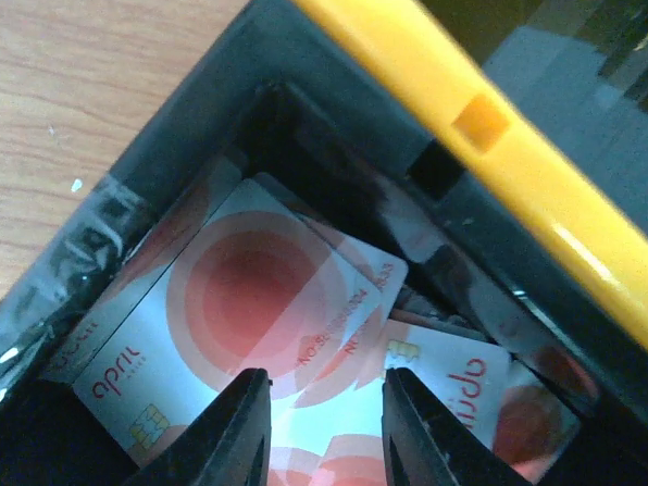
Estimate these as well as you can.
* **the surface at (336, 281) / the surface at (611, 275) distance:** 70 mm
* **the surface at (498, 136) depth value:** 63 mm
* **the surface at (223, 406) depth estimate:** 74 mm
